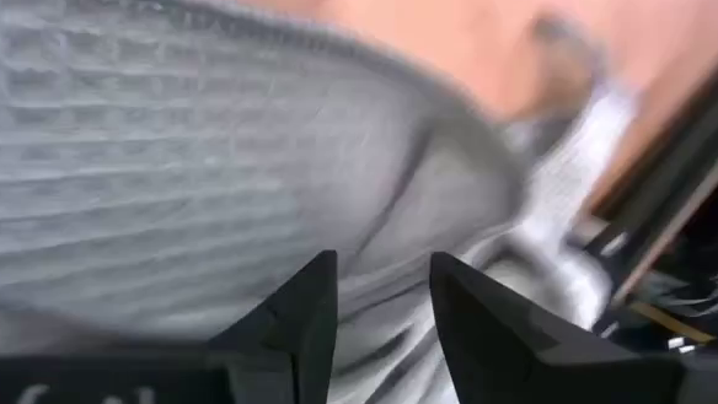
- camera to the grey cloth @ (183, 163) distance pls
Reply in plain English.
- I'd estimate 9.2 centimeters.
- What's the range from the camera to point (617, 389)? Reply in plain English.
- 4.3 centimeters or so.
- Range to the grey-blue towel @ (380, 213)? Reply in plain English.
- The grey-blue towel @ (380, 213) sits about 13.6 centimeters away.
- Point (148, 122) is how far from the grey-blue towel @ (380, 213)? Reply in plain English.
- Close to 7.7 centimeters.
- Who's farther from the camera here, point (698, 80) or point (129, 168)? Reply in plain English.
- That's point (698, 80).
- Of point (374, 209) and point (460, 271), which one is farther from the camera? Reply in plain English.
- Looks like point (374, 209).
